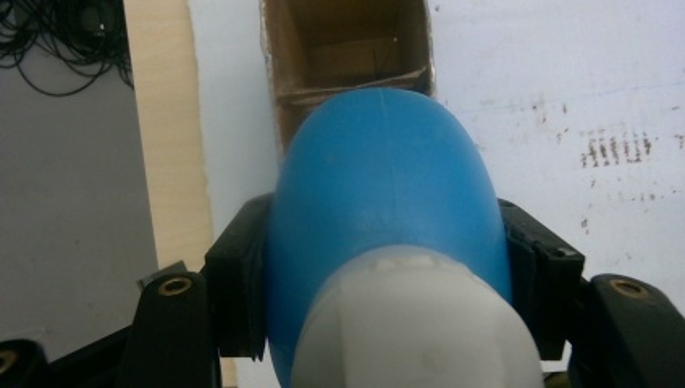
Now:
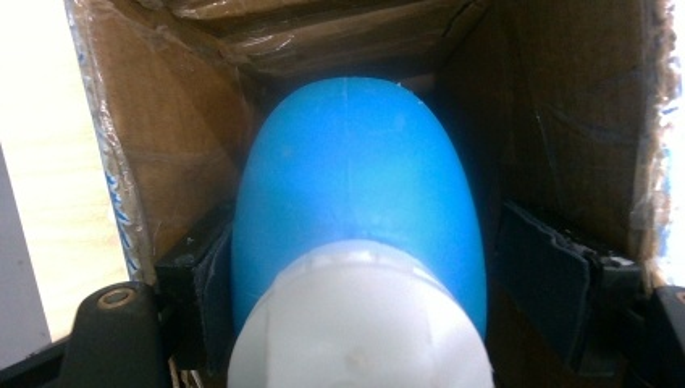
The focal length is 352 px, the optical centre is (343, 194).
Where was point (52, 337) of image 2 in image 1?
[160, 266]
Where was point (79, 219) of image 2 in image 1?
[186, 192]
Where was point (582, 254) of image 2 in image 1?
on the gripper
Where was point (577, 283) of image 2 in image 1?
on the gripper
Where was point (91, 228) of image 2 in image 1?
[192, 199]
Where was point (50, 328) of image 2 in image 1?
[159, 261]
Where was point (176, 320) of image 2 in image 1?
on the gripper
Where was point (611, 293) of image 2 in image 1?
on the gripper
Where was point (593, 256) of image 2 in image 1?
on the gripper
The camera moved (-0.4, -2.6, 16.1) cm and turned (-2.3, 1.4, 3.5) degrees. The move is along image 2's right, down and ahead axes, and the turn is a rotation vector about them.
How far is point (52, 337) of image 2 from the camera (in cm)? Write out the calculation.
Match in image 1: (160, 266)
Lens distortion: small
Without the rotation = (160, 266) rotated by (2.3, -1.4, -3.5) degrees = (155, 264)
Disparity in x = 155 - 52 = 103 px
Pixels from centre = 155 - 343 = -188 px
Depth = (focal length × move right - pixels from centre × move ahead) / disparity = (352 × (-0.4) - (-188) × 16.1) / 103 = (-140.8 - (-3026.8)) / 103 = 2886 / 103 = 28.0 cm
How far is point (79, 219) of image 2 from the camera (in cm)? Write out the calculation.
Match in image 1: (186, 192)
Lens distortion: small
Without the rotation = (186, 192) rotated by (2.3, -1.4, -3.5) degrees = (175, 188)
Disparity in x = 175 - 79 = 96 px
Pixels from centre = 175 - 343 = -168 px
Depth = (focal length × move right - pixels from centre × move ahead) / disparity = (352 × (-0.4) - (-168) × 16.1) / 96 = (-140.8 - (-2704.8)) / 96 = 2564 / 96 = 26.7 cm
